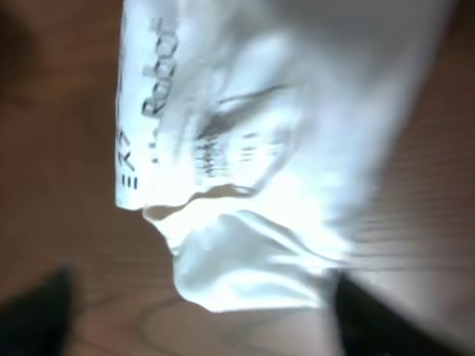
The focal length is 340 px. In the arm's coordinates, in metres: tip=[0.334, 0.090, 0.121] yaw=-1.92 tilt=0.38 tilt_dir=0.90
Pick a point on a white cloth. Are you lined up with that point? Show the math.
White cloth: pixel (257, 145)
Going straight down, the gripper lands at: (263, 190)
Offset right in the picture ~ -0.005 m
Offset up in the picture ~ 0.022 m
Picture right, in the arm's axes = (cos(yaw), sin(yaw)) = (cos(-1.92), sin(-1.92)) = (-0.342, -0.940)
Picture up, in the arm's axes = (-sin(yaw), cos(yaw)) = (0.940, -0.342)
Move = offset right * picture right + offset up * picture up = -0.005 * (-0.342, -0.940) + 0.022 * (0.940, -0.342) = (0.022, -0.003) m
Goal = tip + move = (0.334, 0.090) + (0.022, -0.003) = (0.356, 0.087) m
Distance to move = sqrt(0.022**2 + (-0.003)**2) = 0.022 m
Lined up (within 0.02 m)? 0.022 >= 0.02, so no
